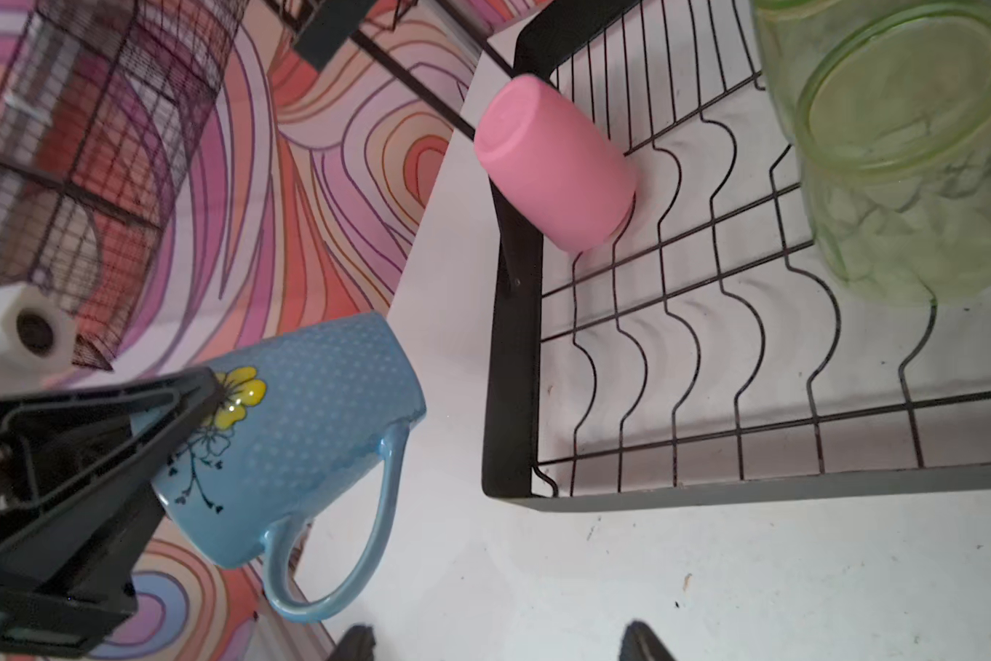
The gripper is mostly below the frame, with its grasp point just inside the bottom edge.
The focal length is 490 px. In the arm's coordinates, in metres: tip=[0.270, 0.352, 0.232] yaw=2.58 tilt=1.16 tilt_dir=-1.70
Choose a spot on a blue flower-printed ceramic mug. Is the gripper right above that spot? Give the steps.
Blue flower-printed ceramic mug: pixel (302, 435)
Where the gripper would land: (797, 655)
Error right in the picture ≈ -0.105 m
Error up in the picture ≈ 0.073 m
Picture right, in the arm's axes = (cos(yaw), sin(yaw)) = (cos(2.58), sin(2.58)) = (-0.846, 0.533)
Picture up, in the arm's axes = (-sin(yaw), cos(yaw)) = (-0.533, -0.846)
Move = error right × picture right + error up × picture up = -0.105 × (-0.846, 0.533) + 0.073 × (-0.533, -0.846) = (0.050, -0.118) m
Goal = tip + move = (0.270, 0.352) + (0.050, -0.118) = (0.320, 0.234) m
Distance to move = √(0.050² + (-0.118)²) = 0.128 m
Lined up (within 0.02 m)? 0.128 ≥ 0.02, so no
